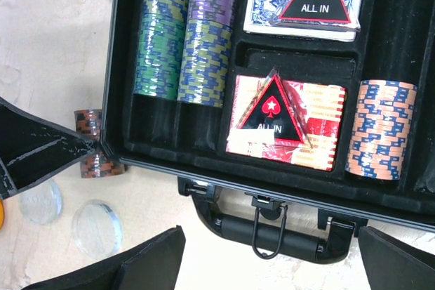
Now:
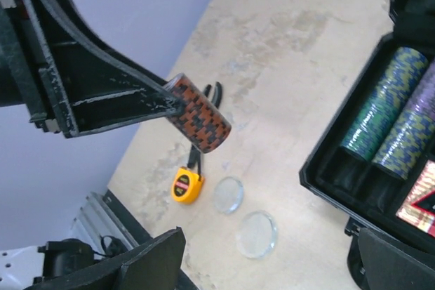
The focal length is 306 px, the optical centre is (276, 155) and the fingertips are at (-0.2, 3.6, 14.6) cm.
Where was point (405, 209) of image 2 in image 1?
[232, 141]
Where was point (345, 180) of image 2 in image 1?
[164, 127]
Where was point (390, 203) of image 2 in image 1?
[217, 140]
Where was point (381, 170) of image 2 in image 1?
[194, 104]
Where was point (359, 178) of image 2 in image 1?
[174, 122]
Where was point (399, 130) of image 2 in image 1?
[190, 50]
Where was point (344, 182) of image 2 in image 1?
[164, 130]
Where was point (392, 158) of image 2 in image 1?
[194, 88]
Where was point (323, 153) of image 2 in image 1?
[120, 109]
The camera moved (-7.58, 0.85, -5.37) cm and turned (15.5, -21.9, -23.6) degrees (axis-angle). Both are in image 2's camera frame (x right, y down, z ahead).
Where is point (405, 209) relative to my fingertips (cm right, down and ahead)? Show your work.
In image 1: (232, 141)
Lens distortion: small
Without the rotation = (232, 141) rotated by (-15.5, 21.9, 23.6) degrees = (340, 232)
Parallax in x = 340 - 405 = -65 px
Pixels from centre = 340 - 276 = 64 px
Depth = (focal length * move right - pixels from centre * move ahead) / parallax = (306 * (-7.58) - 64 * (-5.37)) / (-65) = (-2319.48 - (-343.68)) / (-65) = -1975.8 / (-65) = 30.4 cm
Right of the camera = (x - centre x) * depth / focal length = (405 - 276) * 30.4 / 306 = 12.8 cm
Down from the camera = (y - centre y) * depth / focal length = (209 - 155) * 30.4 / 306 = 5.4 cm
From the fingertips = (right, down, depth) - fingertips = (12.8, 5.4, 30.4) - (-0.2, 3.6, 14.6) = (13.0, 1.8, 15.8) cm
Would the fingertips close on that exact spot? no
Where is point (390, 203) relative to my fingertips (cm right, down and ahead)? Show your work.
In image 1: (217, 140)
Lens distortion: small
Without the rotation = (217, 140) rotated by (-15.5, 21.9, 23.6) degrees = (326, 224)
Parallax in x = 326 - 390 = -64 px
Pixels from centre = 326 - 276 = 50 px
Depth = (focal length * move right - pixels from centre * move ahead) / parallax = (306 * (-7.58) - 50 * (-5.37)) / (-64) = (-2319.48 - (-268.5)) / (-64) = -2050.98 / (-64) = 32.0 cm
Right of the camera = (x - centre x) * depth / focal length = (390 - 276) * 32.0 / 306 = 11.9 cm
Down from the camera = (y - centre y) * depth / focal length = (203 - 155) * 32.0 / 306 = 5.0 cm
From the fingertips = (right, down, depth) - fingertips = (11.9, 5.0, 32.0) - (-0.2, 3.6, 14.6) = (12.1, 1.4, 17.4) cm
Would the fingertips close on that exact spot? no
